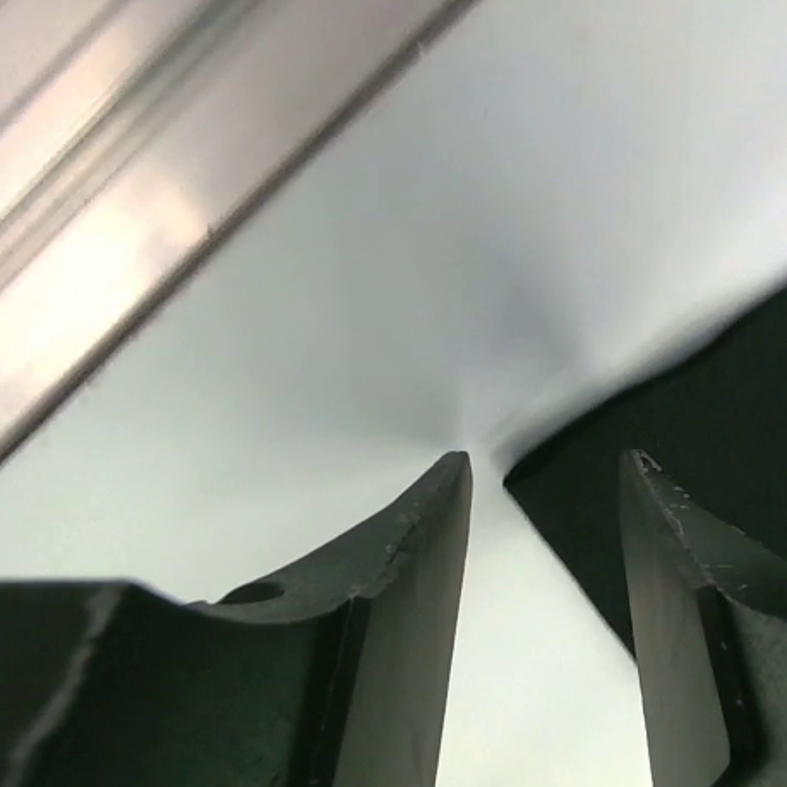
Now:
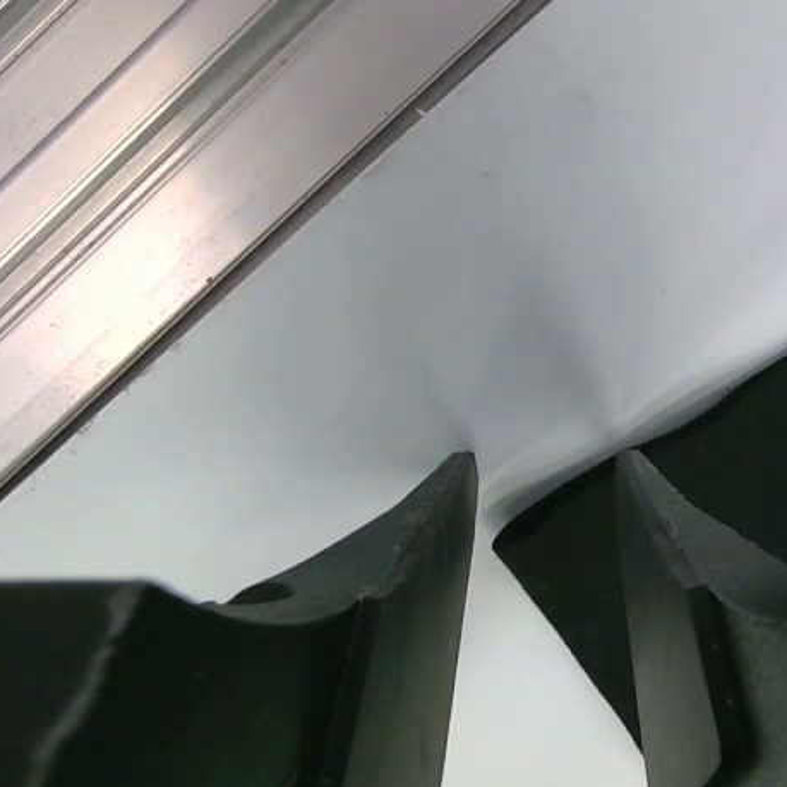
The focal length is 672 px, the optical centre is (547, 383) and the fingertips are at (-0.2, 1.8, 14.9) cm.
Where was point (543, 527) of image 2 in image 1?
[549, 464]
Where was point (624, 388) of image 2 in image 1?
[617, 333]
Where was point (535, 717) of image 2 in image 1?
[543, 650]
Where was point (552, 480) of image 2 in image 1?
[552, 424]
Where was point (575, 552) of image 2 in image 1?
[579, 489]
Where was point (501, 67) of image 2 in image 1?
[501, 3]
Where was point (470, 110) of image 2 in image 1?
[471, 48]
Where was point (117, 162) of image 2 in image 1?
[107, 115]
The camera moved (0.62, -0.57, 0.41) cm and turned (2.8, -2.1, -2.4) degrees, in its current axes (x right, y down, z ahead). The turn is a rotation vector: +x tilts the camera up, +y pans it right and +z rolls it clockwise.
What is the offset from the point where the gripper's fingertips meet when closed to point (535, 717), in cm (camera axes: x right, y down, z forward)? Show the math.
In image 1: (543, 650)
Lens distortion: small
With the camera's turn undone = (543, 650) rotated by (-2.8, 2.1, 2.4) degrees = (556, 689)
Shift in y = 689 - 717 = -28 px
Pixels from centre = 689 - 383 = 306 px
Depth = (focal length * move down - pixels from centre * move ahead) / shift = (672 * (-0.57) - 306 * 0.41) / (-28) = (-383.04 - 125.46) / (-28) = -508.5 / (-28) = 18.2 cm
Right of the camera = (x - centre x) * depth / focal length = (535 - 547) * 18.2 / 672 = -0.3 cm
Down from the camera = (y - centre y) * depth / focal length = (717 - 383) * 18.2 / 672 = 9.0 cm
Offset = (right, down, depth) - fingertips = (-0.3, 9.0, 18.2) - (-0.2, 1.8, 14.9) = (-0.1, 7.2, 3.3) cm
Would the fingertips close on that exact spot? no
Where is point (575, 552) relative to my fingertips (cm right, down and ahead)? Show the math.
In image 1: (579, 489)
Lens distortion: small
With the camera's turn undone = (579, 489) rotated by (-2.8, 2.1, 2.4) degrees = (599, 525)
Shift in y = 525 - 552 = -27 px
Pixels from centre = 525 - 383 = 142 px
Depth = (focal length * move down - pixels from centre * move ahead) / shift = (672 * (-0.57) - 142 * 0.41) / (-27) = (-383.04 - 58.22) / (-27) = -441.26 / (-27) = 16.3 cm
Right of the camera = (x - centre x) * depth / focal length = (575 - 547) * 16.3 / 672 = 0.7 cm
Down from the camera = (y - centre y) * depth / focal length = (552 - 383) * 16.3 / 672 = 4.1 cm
Offset = (right, down, depth) - fingertips = (0.7, 4.1, 16.3) - (-0.2, 1.8, 14.9) = (0.9, 2.3, 1.4) cm
Would the fingertips close on that exact spot? no
